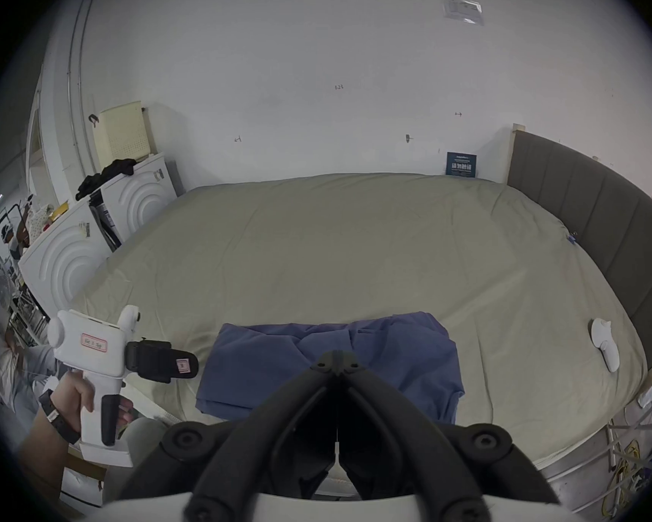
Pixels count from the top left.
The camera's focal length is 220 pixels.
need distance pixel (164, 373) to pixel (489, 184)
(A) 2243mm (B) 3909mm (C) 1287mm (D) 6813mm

C

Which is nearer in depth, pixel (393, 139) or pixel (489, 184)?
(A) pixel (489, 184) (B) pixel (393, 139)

A

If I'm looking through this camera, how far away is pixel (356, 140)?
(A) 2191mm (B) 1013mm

B

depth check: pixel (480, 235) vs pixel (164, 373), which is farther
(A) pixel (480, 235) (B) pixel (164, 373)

A

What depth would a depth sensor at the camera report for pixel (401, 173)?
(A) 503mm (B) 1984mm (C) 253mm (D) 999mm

D

